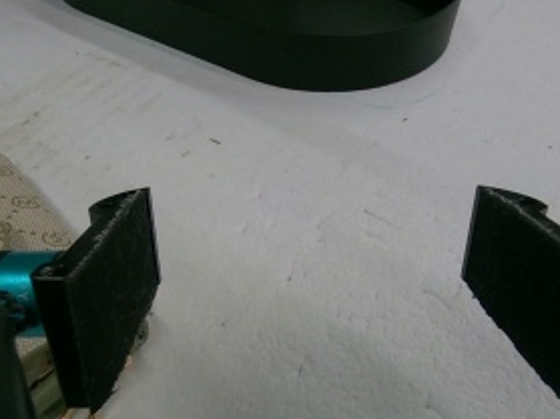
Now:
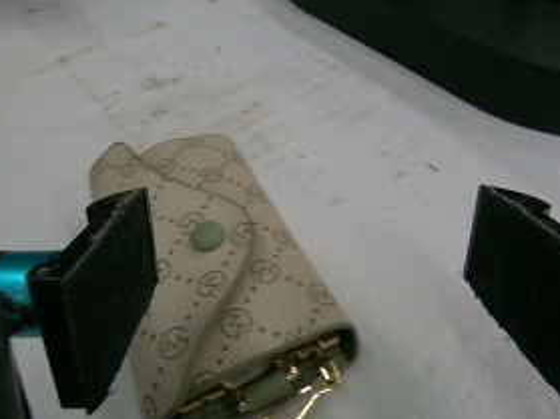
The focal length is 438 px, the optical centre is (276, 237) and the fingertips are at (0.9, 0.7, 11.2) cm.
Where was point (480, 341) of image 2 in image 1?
[265, 286]
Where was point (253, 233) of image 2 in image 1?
[11, 240]
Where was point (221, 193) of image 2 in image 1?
out of view
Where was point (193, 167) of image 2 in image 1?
out of view
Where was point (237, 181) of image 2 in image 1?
[1, 193]
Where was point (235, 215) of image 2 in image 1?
out of view
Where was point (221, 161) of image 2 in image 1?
out of view
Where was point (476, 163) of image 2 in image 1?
[254, 130]
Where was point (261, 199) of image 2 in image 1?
[31, 206]
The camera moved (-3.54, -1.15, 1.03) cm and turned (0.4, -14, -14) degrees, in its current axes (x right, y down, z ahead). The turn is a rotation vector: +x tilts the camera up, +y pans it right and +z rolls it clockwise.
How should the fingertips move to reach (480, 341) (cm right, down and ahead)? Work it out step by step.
In image 1: (265, 286)
Lens distortion: small
Corrected for the turn = (265, 286) rotated by (-0.4, 14, 14) degrees = (360, 299)
Parallax in x = 360 - 480 = -120 px
Pixels from centre = 360 - 276 = 84 px
Depth = (focal length * move right - pixels from centre * move ahead) / parallax = (438 * (-3.54) - 84 * 1.03) / (-120) = (-1550.52 - 86.52) / (-120) = -1637.04 / (-120) = 13.6 cm
Right of the camera = (x - centre x) * depth / focal length = (480 - 276) * 13.6 / 438 = 6.3 cm
Down from the camera = (y - centre y) * depth / focal length = (341 - 237) * 13.6 / 438 = 3.2 cm
From the fingertips = (right, down, depth) - fingertips = (6.3, 3.2, 13.6) - (0.9, 0.7, 11.2) = (5.4, 2.5, 2.4) cm
Between the fingers? no
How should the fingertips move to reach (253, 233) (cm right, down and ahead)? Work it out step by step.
In image 1: (11, 240)
Lens distortion: small
Corrected for the turn = (11, 240) rotated by (-0.4, 14, 14) degrees = (146, 197)
Parallax in x = 146 - 253 = -107 px
Pixels from centre = 146 - 276 = -130 px
Depth = (focal length * move right - pixels from centre * move ahead) / parallax = (438 * (-3.54) - (-130) * 1.03) / (-107) = (-1550.52 - (-133.9)) / (-107) = -1416.62 / (-107) = 13.2 cm
Right of the camera = (x - centre x) * depth / focal length = (253 - 276) * 13.2 / 438 = -0.7 cm
Down from the camera = (y - centre y) * depth / focal length = (233 - 237) * 13.2 / 438 = -0.1 cm
From the fingertips = (right, down, depth) - fingertips = (-0.7, -0.1, 13.2) - (0.9, 0.7, 11.2) = (-1.6, -0.8, 2.0) cm
Between the fingers? no
